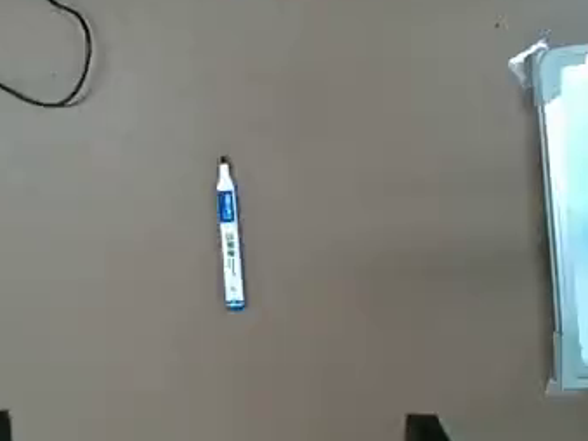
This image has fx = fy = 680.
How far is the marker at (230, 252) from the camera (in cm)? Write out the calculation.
Physical size ≈ 13.5 cm
Opposite edges: (224, 157), (235, 309)
Size in the image = √((235 - 224)² + (309 - 157)²) = 152 px
Depth = focal length · physical size / size in the image = 680 · 13.5 / 152 = 60.4 cm
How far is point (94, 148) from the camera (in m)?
0.61
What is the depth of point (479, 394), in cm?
60.4
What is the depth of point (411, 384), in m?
0.61
